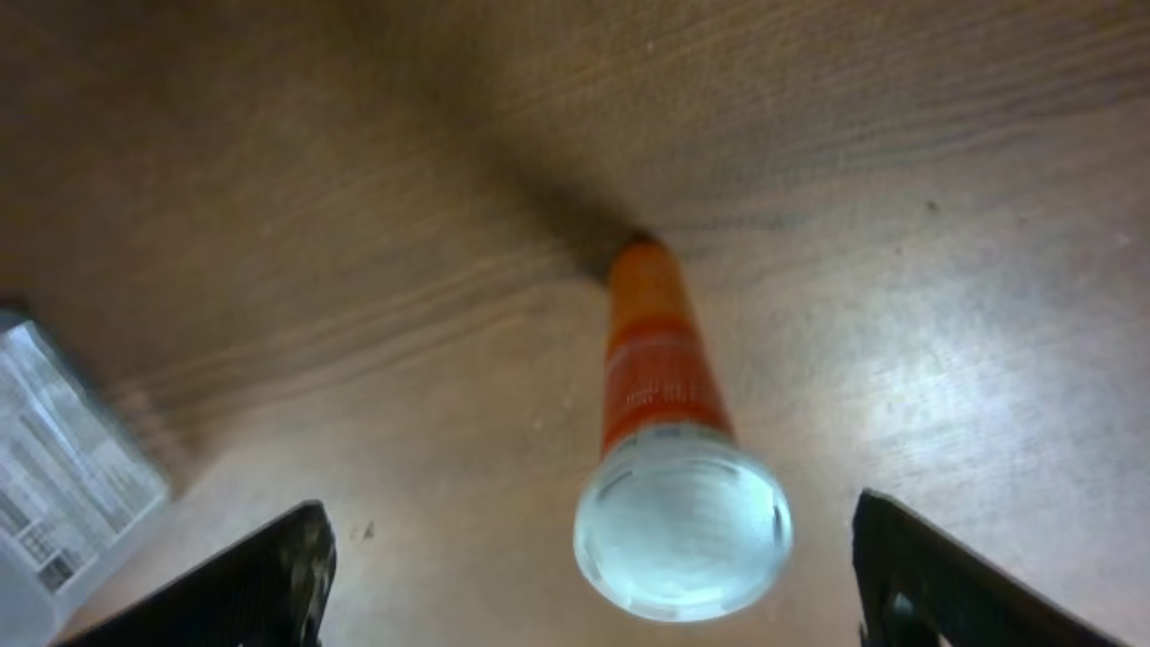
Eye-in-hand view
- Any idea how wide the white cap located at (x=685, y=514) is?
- 3.4cm
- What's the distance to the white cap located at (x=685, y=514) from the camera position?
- 9.0cm
